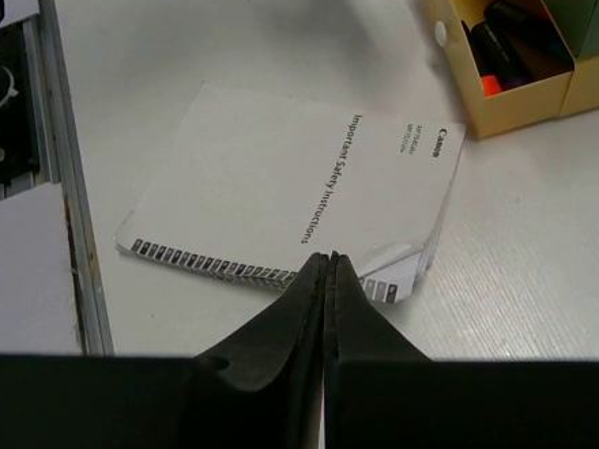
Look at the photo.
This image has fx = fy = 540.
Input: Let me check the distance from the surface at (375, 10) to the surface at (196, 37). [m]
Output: Approximately 0.187 m.
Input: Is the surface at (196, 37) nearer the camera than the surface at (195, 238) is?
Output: No.
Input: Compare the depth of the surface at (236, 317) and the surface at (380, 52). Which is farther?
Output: The surface at (380, 52).
